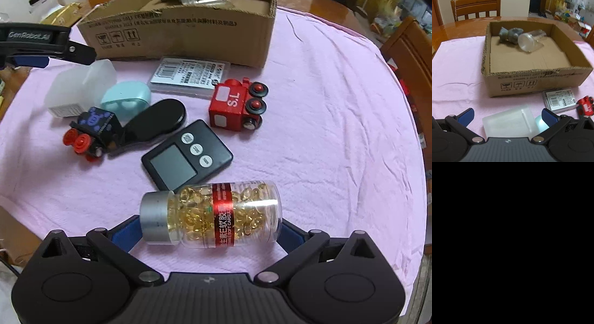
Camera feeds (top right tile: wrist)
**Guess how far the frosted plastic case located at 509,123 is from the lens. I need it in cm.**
15.1 centimeters.

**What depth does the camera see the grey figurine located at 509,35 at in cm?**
29.0 centimeters.

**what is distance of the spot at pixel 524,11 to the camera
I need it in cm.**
173.5 centimeters.

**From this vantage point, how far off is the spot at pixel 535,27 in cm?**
34.5 centimeters.

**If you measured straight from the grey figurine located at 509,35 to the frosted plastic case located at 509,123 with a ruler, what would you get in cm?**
24.4 centimeters.

